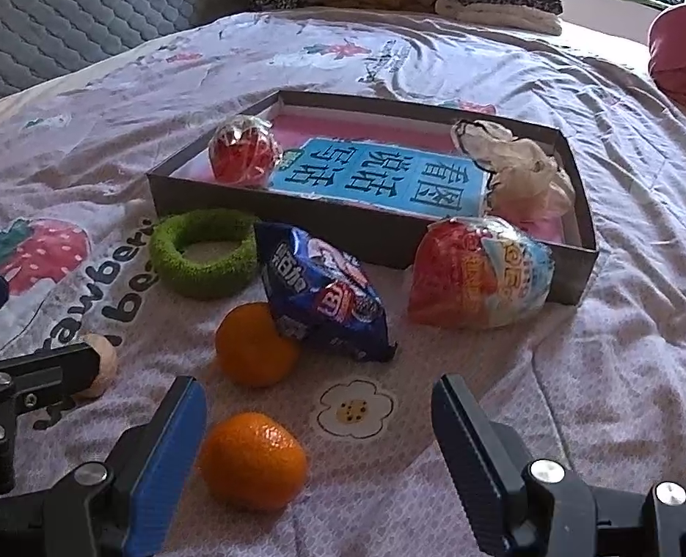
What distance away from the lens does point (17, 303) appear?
22.7 cm

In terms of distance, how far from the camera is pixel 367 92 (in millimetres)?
530

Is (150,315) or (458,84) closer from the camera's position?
(150,315)

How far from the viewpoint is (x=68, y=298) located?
23.5 cm

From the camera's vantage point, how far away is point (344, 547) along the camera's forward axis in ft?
0.470

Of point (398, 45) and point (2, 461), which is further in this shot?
point (398, 45)

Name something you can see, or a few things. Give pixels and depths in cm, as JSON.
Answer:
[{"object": "orange", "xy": [254, 460], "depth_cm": 14.5}]

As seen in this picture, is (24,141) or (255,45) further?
(255,45)

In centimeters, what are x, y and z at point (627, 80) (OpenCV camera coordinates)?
(50.2, -33.9, 61.6)

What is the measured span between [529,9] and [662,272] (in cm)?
114.9

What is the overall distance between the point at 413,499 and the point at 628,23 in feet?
10.094

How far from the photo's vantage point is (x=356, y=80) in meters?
0.563

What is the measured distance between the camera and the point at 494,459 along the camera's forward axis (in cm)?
8.1

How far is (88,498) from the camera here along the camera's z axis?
0.064m

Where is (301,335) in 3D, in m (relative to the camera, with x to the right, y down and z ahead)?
(-0.018, 0.024, 0.190)

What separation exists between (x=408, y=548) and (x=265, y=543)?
0.052 m

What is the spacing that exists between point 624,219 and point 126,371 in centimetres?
37.1

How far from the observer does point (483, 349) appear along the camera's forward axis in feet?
0.699
